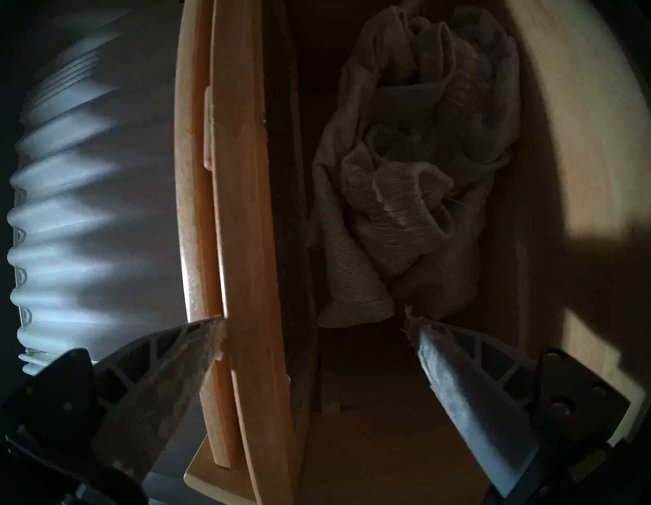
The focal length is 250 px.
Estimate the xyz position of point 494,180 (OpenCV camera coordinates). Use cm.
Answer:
(12.6, -5.4, 17.6)

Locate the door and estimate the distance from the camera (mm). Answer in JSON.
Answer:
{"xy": [240, 246], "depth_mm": 101}

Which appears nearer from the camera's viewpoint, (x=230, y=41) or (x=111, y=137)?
(x=230, y=41)

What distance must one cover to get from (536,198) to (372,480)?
0.194 meters

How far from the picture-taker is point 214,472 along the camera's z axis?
12.7 cm

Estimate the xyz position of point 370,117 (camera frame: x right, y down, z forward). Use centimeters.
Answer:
(3.3, -10.0, 17.9)

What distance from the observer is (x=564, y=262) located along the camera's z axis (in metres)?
0.121

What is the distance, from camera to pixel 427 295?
20.3cm

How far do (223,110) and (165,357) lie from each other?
95 millimetres

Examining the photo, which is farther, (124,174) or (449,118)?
(124,174)

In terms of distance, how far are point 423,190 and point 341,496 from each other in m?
0.176

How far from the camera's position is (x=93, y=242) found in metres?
0.988

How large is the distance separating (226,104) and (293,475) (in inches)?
7.12

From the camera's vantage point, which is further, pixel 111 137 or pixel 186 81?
pixel 111 137

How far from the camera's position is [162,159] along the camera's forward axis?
0.953 meters

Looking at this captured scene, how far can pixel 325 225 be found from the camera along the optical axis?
0.176 m

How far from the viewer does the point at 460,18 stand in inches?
5.77

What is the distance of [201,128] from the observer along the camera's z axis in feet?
0.379
